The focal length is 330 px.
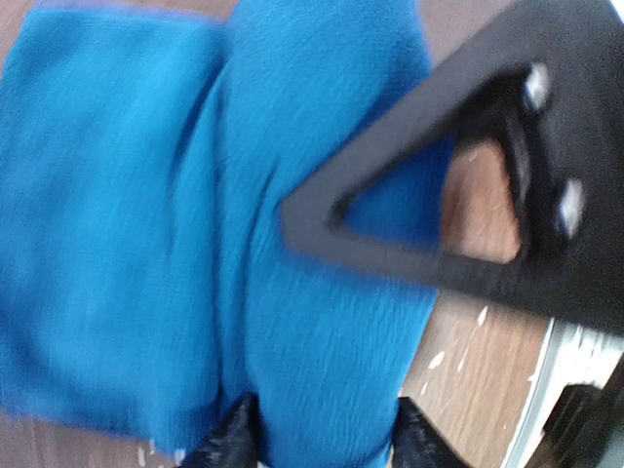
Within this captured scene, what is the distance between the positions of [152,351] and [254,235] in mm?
50

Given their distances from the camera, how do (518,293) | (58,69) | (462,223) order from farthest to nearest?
(462,223) → (58,69) → (518,293)

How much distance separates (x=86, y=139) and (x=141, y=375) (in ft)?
0.258

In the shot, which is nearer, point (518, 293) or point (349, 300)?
point (518, 293)

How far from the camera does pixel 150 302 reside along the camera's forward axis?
0.092 metres

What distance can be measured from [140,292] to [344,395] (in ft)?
0.231

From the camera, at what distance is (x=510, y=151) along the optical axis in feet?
0.236

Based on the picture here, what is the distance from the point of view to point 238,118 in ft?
0.319

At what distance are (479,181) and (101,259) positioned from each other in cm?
16.1

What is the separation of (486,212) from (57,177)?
0.585 ft

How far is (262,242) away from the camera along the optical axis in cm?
9.6

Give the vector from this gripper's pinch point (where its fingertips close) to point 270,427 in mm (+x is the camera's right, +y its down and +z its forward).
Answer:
(-17, 6, 0)

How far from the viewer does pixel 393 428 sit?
8.9cm

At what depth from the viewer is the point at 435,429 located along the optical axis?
70 mm

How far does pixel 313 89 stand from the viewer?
96mm

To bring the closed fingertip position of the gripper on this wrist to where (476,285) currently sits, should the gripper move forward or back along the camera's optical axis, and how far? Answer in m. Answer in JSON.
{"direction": "back", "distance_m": 0.036}

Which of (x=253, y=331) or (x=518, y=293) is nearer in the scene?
(x=518, y=293)

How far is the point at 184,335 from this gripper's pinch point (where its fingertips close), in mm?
50

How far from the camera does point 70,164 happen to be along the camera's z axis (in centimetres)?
8.3

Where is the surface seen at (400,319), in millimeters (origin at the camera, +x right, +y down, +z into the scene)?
(24, 23, 95)

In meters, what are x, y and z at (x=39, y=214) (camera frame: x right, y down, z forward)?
(-0.091, -0.009, 0.079)

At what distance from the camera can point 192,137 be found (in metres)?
0.097

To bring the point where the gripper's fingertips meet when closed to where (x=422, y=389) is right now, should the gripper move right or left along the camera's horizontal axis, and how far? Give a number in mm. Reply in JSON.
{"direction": "right", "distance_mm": 44}

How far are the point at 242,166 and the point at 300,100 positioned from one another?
0.090 feet

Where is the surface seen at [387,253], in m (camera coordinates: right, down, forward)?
(0.015, 0.002, 0.070)

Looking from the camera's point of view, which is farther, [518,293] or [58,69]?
[58,69]

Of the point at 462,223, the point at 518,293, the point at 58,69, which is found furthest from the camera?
the point at 462,223
